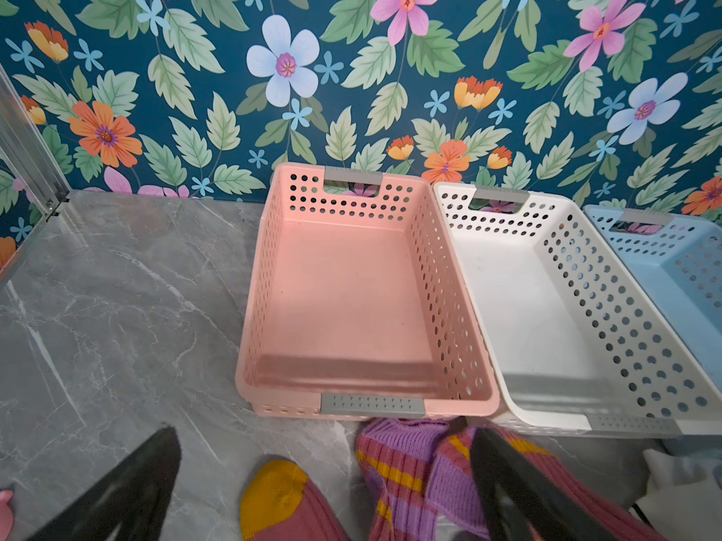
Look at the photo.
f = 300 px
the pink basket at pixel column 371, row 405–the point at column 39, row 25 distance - 50.1 centimetres
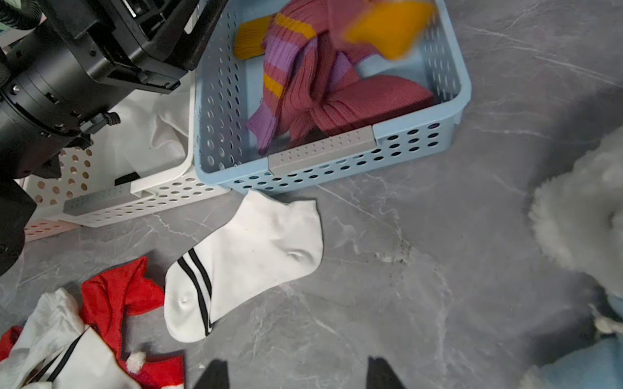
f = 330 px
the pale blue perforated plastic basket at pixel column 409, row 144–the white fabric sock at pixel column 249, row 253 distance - 17.2 centimetres
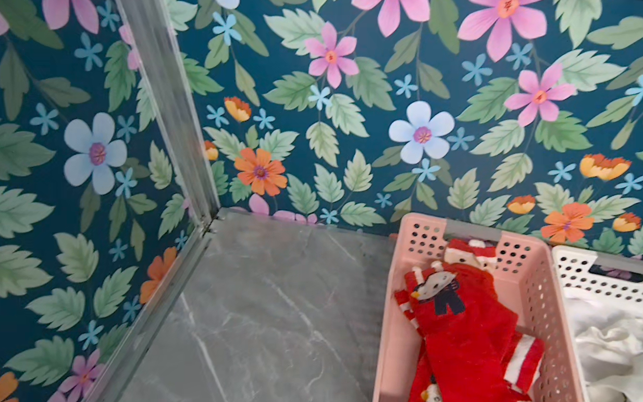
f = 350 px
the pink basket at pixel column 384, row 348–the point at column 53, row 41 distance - 43.9 centimetres
